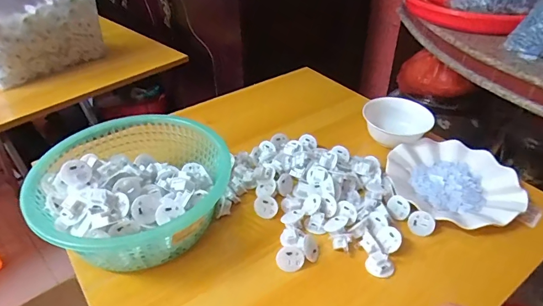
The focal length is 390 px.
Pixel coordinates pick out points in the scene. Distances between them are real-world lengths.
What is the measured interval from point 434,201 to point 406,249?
0.102 metres

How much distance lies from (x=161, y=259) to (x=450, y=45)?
2.442ft

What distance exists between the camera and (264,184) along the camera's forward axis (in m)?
0.560

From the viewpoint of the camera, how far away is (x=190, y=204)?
1.561 ft

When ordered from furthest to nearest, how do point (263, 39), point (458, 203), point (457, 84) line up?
1. point (263, 39)
2. point (457, 84)
3. point (458, 203)

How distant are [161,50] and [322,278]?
2.622ft

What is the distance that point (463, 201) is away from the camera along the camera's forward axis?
0.550m

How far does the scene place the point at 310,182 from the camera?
560 mm

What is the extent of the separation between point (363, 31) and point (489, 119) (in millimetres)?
571

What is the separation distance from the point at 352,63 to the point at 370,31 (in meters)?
0.180

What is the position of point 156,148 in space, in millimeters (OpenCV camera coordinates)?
(-177, -6, 595)

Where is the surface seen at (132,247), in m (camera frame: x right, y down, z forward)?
(-0.150, 0.101, 0.415)

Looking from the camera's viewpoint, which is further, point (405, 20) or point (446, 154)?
point (405, 20)

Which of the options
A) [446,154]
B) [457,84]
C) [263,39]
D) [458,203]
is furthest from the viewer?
[263,39]

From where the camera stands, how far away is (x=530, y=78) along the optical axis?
0.680m

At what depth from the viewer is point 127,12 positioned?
139.3 cm

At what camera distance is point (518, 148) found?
1.158 metres

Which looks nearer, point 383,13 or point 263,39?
point 383,13

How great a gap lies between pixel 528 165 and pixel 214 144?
1078mm

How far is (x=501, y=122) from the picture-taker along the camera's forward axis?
110.3cm

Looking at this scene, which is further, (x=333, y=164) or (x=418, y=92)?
(x=418, y=92)

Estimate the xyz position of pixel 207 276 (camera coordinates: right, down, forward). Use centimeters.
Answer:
(-7.8, 15.0, 46.8)

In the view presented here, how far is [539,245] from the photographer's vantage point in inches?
19.77
